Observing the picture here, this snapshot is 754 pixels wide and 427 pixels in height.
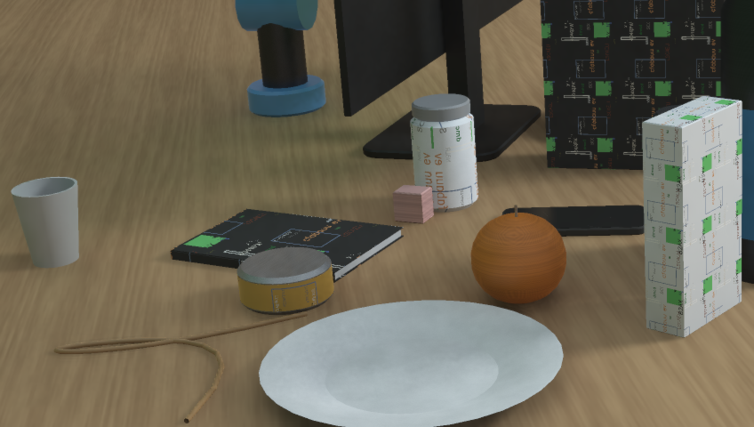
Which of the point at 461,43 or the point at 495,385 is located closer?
the point at 495,385

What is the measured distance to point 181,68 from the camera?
2.25 meters

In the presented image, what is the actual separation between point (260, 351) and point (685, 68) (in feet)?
1.97

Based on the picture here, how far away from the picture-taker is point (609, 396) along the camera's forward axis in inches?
41.63

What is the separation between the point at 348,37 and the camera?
4.736 ft

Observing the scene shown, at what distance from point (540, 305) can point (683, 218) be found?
0.17m

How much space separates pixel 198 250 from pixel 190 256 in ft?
0.03

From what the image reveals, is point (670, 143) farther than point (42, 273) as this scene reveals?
No

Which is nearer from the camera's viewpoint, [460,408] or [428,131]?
[460,408]

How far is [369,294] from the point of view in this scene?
4.216ft

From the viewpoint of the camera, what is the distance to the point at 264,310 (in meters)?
1.25

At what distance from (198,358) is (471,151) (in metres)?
0.42

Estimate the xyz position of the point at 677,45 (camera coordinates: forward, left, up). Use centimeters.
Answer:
(151.0, -31.8, 17.7)

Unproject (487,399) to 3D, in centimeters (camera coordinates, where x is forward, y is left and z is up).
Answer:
(104.5, -8.1, -13.6)

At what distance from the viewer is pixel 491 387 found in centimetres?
107.7

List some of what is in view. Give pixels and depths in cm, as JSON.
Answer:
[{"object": "phone", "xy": [590, 219], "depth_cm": 140.5}]

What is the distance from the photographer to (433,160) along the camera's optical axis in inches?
57.63

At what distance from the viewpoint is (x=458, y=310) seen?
119.7 cm
